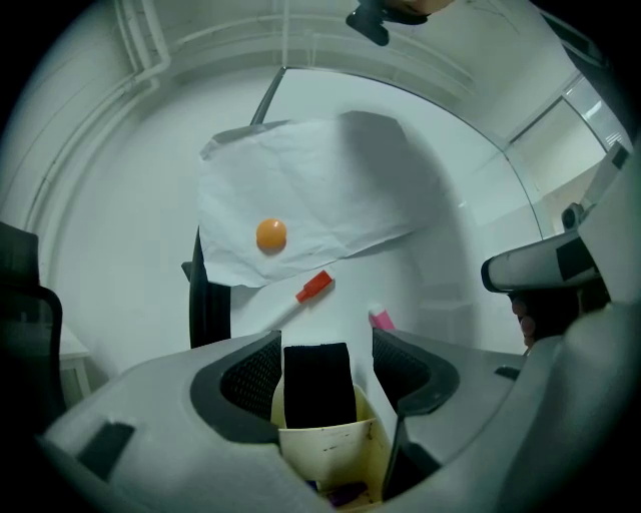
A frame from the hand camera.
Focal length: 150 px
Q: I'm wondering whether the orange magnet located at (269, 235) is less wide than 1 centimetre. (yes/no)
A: No.
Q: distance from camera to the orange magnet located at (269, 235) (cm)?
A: 13.8
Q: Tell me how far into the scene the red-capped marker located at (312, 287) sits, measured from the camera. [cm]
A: 13.0
